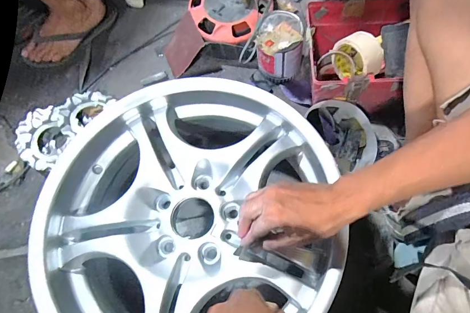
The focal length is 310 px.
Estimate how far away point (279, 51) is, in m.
0.672
